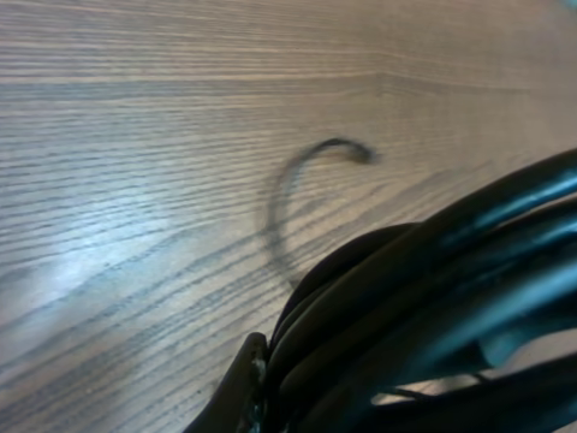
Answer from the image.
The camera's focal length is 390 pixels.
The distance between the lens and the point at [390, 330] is 7.0 centimetres.
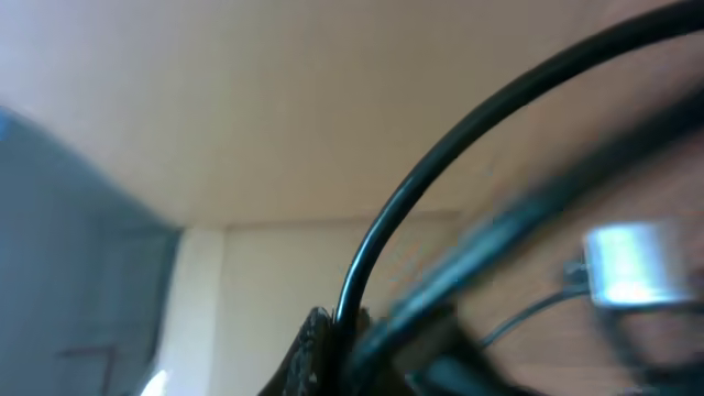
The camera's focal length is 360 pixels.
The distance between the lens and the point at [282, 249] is 101.6 centimetres.
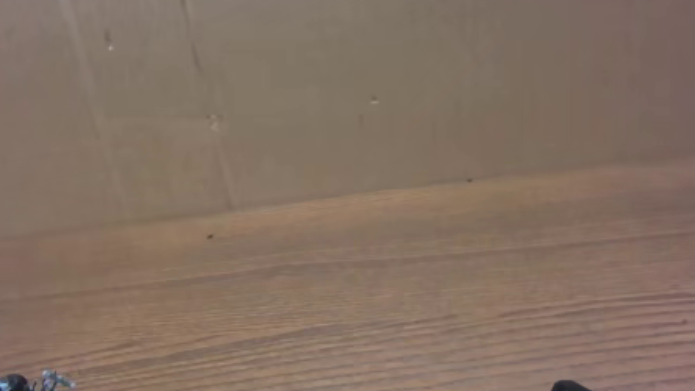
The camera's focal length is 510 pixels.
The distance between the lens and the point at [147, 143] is 61.2 centimetres.
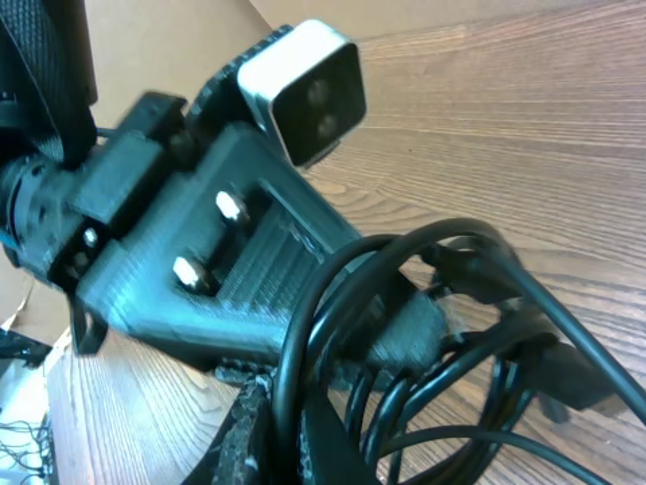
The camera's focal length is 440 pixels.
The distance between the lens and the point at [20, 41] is 13.6 centimetres.
